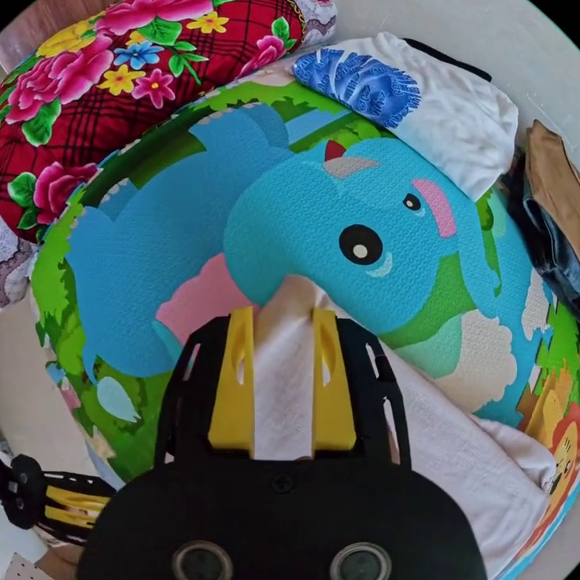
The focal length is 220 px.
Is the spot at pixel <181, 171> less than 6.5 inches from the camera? no
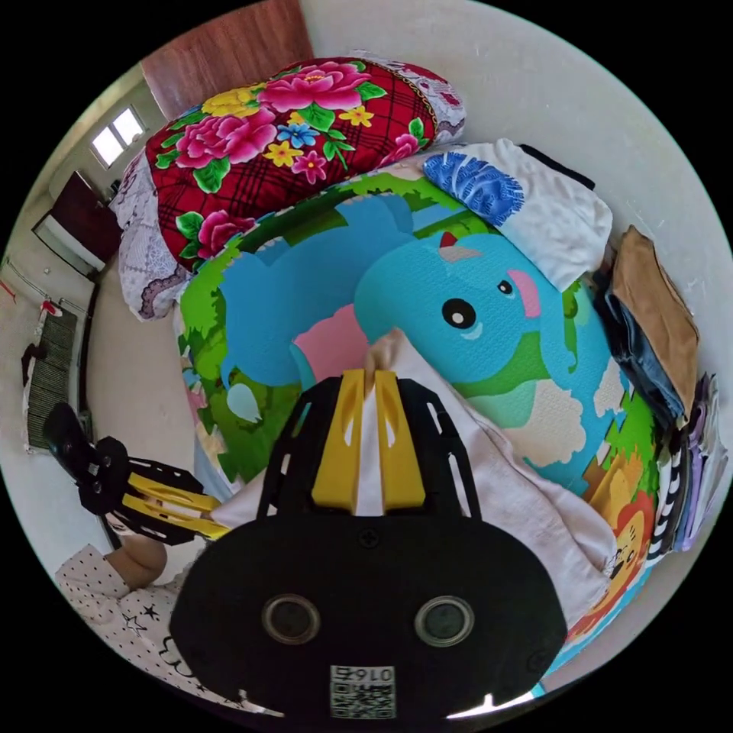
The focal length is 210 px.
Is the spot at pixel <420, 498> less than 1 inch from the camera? no
